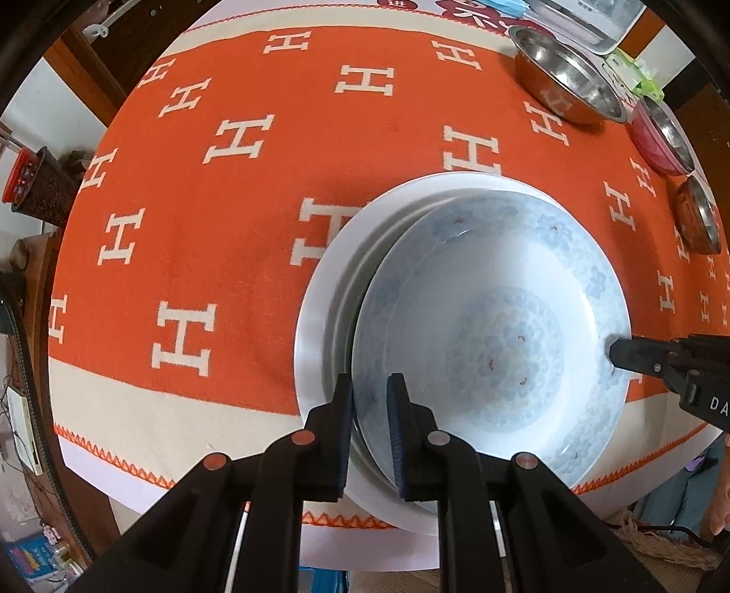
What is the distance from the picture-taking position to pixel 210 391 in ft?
0.487

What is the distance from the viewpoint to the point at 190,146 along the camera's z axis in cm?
17.7

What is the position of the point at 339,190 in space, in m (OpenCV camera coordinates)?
(-0.016, -0.067, 0.174)

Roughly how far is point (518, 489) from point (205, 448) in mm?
172

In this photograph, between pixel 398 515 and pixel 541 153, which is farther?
pixel 541 153

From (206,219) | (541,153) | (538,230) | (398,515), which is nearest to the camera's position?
(398,515)

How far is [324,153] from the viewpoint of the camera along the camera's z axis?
17.9 centimetres

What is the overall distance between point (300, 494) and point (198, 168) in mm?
215

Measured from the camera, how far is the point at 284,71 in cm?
19.4

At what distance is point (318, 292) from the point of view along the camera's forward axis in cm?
14.3

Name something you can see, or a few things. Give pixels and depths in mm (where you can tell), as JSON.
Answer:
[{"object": "pink-sided bowl", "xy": [657, 139]}, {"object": "brown-sided bowl", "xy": [697, 218]}, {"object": "plain white plate", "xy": [321, 293], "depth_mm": 143}, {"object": "orange cloth", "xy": [218, 256], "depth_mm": 163}, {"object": "steel bowl", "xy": [568, 78]}, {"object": "blue-patterned plate", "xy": [498, 321], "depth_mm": 150}]

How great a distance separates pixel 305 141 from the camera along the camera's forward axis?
180mm

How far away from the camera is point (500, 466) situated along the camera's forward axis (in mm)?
66

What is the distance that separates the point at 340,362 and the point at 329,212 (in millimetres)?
90

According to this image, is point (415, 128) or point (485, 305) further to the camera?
point (415, 128)

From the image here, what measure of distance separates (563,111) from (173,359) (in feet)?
1.297

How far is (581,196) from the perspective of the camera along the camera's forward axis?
0.618ft

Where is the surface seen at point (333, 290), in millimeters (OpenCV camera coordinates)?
(-16, -3, 144)
